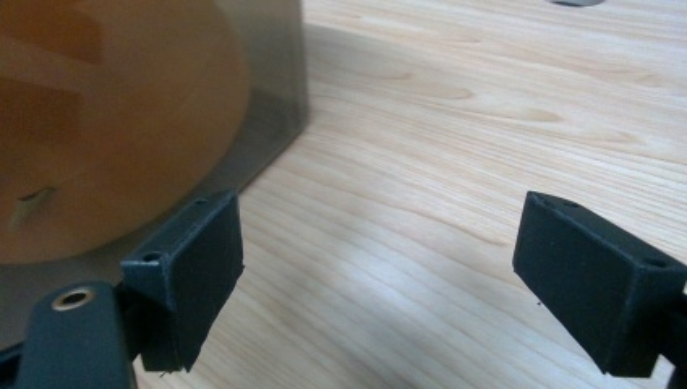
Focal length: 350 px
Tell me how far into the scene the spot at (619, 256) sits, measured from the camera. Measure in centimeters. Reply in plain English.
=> Looking through the camera, the spot at (619, 256) is about 6cm away.
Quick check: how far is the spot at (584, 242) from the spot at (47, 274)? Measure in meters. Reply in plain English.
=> The distance of the spot at (584, 242) from the spot at (47, 274) is about 0.16m.
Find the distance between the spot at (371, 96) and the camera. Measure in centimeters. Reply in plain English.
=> From the lens, the spot at (371, 96) is about 22cm away.
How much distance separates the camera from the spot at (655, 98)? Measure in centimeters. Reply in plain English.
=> Seen from the camera, the spot at (655, 98) lies at a depth of 20cm.
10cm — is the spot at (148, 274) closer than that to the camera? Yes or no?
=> yes
